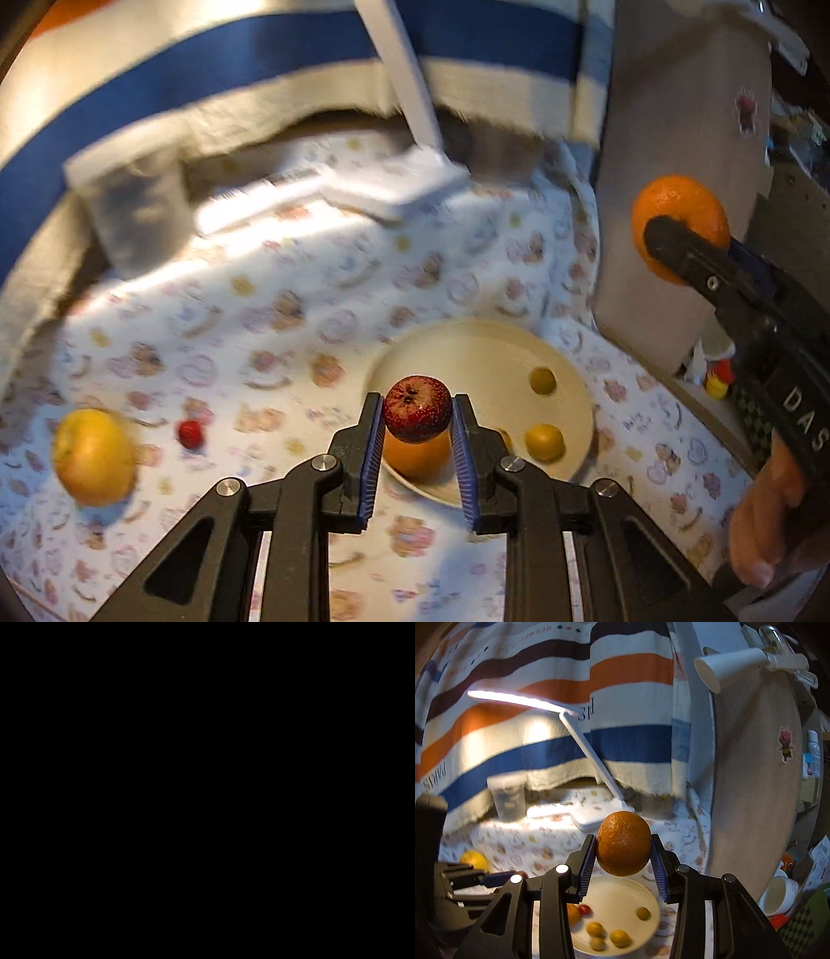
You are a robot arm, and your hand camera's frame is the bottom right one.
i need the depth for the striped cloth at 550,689 26.5 cm
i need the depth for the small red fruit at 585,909 23.1 cm
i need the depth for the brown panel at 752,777 20.2 cm
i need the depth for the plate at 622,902 27.0 cm
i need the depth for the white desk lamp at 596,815 31.3 cm
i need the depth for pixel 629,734 25.2 cm
